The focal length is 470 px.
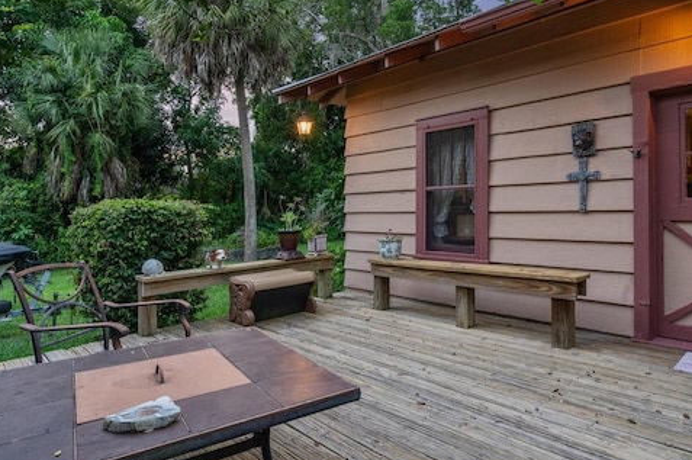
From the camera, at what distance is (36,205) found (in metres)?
10.8

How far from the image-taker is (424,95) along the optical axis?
494cm

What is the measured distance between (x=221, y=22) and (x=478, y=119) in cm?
544

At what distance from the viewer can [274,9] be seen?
814cm

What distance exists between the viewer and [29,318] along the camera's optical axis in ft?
8.61

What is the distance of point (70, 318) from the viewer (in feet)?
18.1

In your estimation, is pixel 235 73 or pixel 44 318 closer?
pixel 44 318

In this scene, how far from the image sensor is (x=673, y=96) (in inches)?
128

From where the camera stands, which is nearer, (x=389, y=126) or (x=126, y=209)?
(x=126, y=209)

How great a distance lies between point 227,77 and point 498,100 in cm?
561

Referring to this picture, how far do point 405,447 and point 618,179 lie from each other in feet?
8.71

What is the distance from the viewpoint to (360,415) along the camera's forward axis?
2466mm

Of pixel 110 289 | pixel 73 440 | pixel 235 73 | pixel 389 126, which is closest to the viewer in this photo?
pixel 73 440

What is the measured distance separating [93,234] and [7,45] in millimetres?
2429

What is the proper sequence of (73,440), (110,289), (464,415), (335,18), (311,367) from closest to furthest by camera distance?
(73,440)
(311,367)
(464,415)
(110,289)
(335,18)

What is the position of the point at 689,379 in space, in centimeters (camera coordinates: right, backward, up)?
(207, -268, -90)

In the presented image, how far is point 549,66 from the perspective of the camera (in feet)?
12.7

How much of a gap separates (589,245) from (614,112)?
107 centimetres

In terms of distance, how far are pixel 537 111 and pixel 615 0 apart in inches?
38.9

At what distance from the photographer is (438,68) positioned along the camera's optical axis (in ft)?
15.6

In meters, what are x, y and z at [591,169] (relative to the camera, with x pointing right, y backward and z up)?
(1.98, -3.63, 0.49)

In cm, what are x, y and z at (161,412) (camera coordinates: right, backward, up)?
(-53, -143, -53)

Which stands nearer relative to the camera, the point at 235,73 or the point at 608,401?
the point at 608,401
